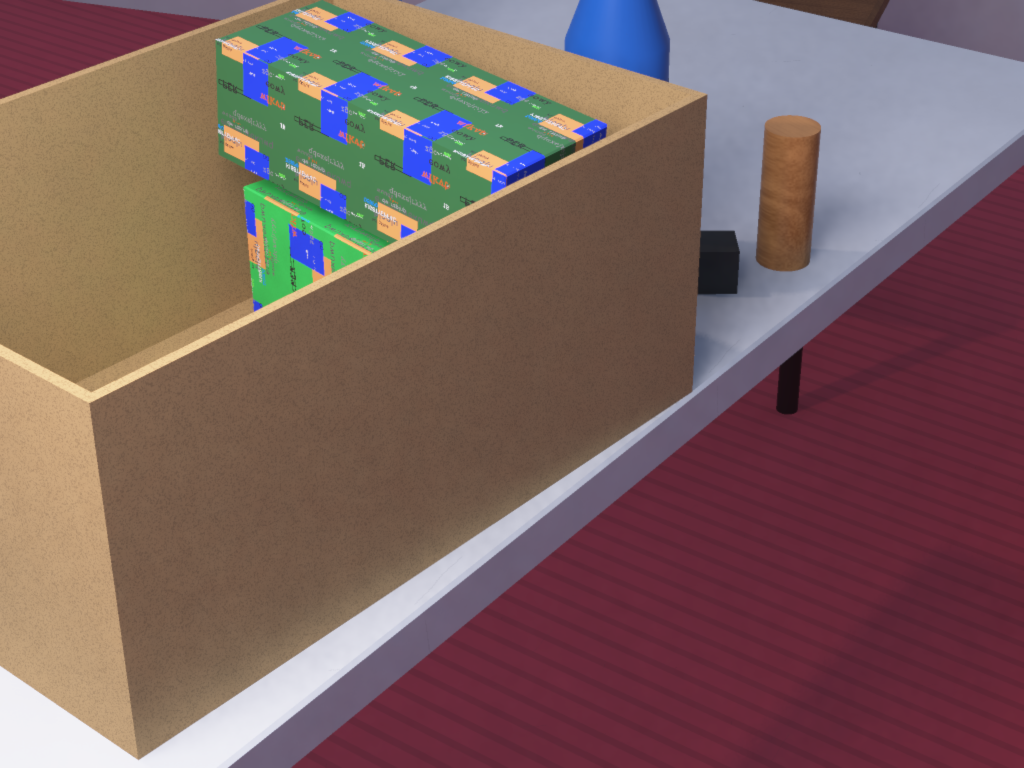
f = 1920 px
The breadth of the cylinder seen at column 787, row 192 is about 32 mm.
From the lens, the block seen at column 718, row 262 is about 1110 mm away.
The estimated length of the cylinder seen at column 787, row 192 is 92 mm.
